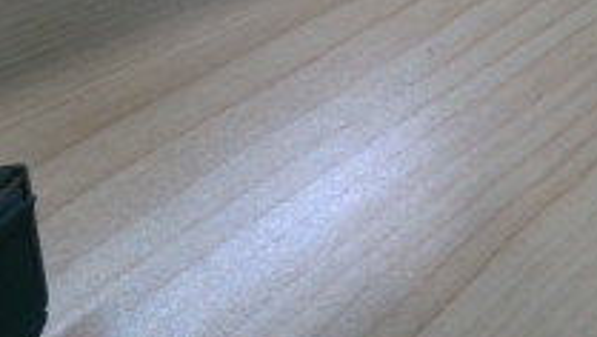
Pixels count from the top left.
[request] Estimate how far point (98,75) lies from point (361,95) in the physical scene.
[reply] 6.2 centimeters
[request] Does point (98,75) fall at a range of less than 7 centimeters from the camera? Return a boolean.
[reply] false
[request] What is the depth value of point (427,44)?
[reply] 16.3 centimeters
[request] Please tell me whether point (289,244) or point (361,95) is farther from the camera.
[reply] point (361,95)
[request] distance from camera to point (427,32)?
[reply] 16.5 centimeters
